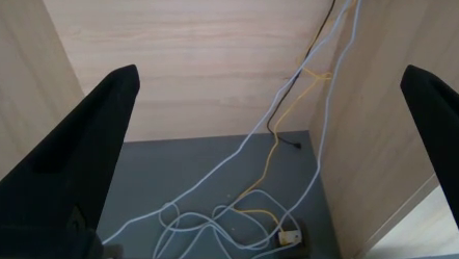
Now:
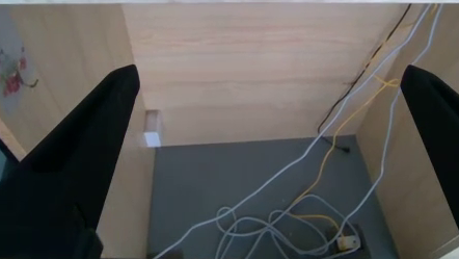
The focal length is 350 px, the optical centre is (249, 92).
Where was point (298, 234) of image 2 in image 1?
[240, 229]
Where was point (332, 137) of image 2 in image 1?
[285, 133]
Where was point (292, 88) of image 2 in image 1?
[232, 84]
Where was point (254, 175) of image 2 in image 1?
[202, 170]
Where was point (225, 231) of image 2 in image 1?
[167, 226]
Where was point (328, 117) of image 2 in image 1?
[276, 112]
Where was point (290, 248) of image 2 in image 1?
[230, 242]
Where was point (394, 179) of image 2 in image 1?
[335, 174]
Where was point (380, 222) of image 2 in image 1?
[325, 217]
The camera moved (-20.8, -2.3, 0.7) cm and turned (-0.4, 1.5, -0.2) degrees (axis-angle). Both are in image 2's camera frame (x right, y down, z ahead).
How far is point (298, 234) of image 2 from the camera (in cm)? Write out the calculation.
Same point in image 1: (240, 229)
Lens distortion: small
Corrected for the turn = (240, 229) rotated by (0.4, -1.5, 0.2) degrees = (230, 226)
Shift in x = 230 − 298 = -68 px
Pixels from centre = 230 − 249 = -19 px
Depth = (focal length × move right − pixels from centre × move ahead) ÷ shift = (350 × (-20.8) − (-19) × 0.7) ÷ (-68) = (-7280 − (-13.3)) ÷ (-68) = -7266.7 ÷ (-68) = 106.9 cm
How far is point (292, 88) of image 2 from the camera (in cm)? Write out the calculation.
Same point in image 1: (232, 84)
Lens distortion: small
Corrected for the turn = (232, 84) rotated by (0.4, -1.5, 0.2) degrees = (223, 81)
Shift in x = 223 − 292 = -69 px
Pixels from centre = 223 − 249 = -26 px
Depth = (focal length × move right − pixels from centre × move ahead) ÷ shift = (350 × (-20.8) − (-26) × 0.7) ÷ (-69) = (-7280 − (-18.2)) ÷ (-69) = -7261.8 ÷ (-69) = 105.2 cm
